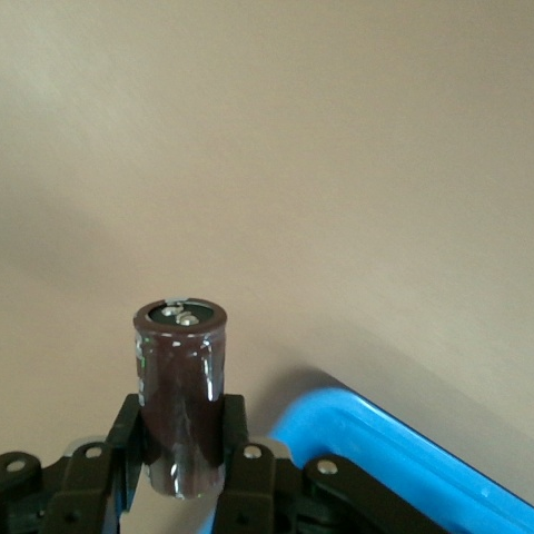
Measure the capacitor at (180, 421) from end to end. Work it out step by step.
Real size ≈ 6.9 cm
Endpoints: (180, 299), (180, 497)
Size in pixels = 497 − 299 = 198 px
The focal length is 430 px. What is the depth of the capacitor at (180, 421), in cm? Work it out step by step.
Distance = focal length × real size / size in pixels = 430 × 6.9 / 198 = 15.0 cm
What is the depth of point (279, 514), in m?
0.11
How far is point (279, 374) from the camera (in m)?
0.34
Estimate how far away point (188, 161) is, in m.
0.32
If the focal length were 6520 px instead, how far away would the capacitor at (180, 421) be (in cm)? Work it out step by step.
Distance = focal length × real size / size in pixels = 6520 × 6.9 / 198 = 227.2 cm
